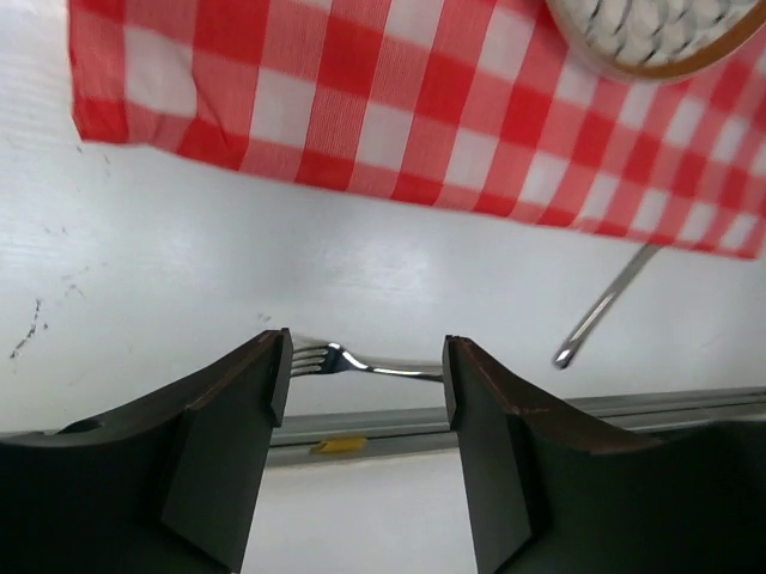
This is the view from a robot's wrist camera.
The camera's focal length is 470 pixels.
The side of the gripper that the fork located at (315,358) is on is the left.
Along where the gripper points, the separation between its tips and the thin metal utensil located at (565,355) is 141 mm.
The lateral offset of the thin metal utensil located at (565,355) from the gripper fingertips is 168 mm right.
